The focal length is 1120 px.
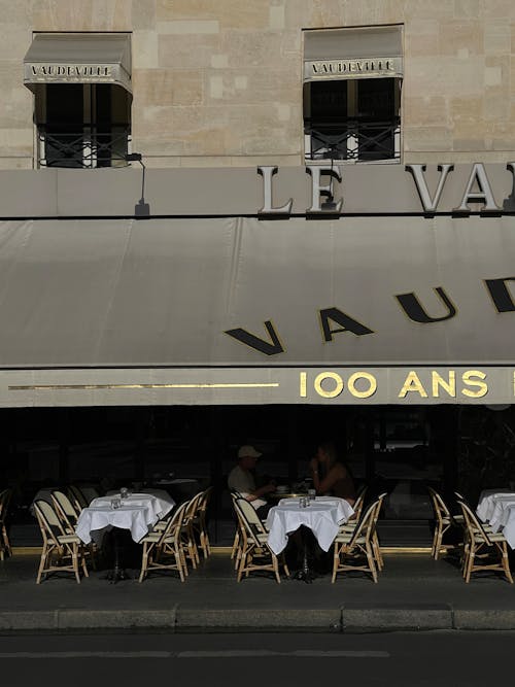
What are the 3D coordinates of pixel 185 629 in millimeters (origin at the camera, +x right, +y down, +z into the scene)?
(-670, 2681, 10445)

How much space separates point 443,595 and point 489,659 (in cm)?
222

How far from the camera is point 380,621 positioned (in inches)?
408

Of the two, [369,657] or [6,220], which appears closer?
[369,657]

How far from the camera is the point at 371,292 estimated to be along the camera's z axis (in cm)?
1283

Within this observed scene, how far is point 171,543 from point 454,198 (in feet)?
18.4

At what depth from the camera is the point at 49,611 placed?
34.9ft

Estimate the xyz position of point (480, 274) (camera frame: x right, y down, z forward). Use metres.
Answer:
(2.62, -0.81, 13.09)

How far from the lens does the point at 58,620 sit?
10547 millimetres

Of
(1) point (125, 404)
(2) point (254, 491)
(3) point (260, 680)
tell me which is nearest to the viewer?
(3) point (260, 680)

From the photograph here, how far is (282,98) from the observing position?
14883 millimetres

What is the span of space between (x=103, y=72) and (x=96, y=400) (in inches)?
186

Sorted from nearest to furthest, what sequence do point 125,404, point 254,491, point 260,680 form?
point 260,680, point 125,404, point 254,491

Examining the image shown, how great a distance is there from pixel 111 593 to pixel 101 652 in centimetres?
208

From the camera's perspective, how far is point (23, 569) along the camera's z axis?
43.8ft

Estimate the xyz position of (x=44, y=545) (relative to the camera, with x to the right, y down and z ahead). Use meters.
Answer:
(-2.37, 2.25, 12.42)

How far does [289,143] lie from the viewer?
48.7 ft

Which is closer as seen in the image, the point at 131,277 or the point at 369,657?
the point at 369,657

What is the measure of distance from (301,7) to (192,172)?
2.65 meters

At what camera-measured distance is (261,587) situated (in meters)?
11.9

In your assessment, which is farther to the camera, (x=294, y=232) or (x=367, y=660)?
(x=294, y=232)

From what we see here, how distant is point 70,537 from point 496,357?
5.09m

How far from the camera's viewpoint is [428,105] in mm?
14633
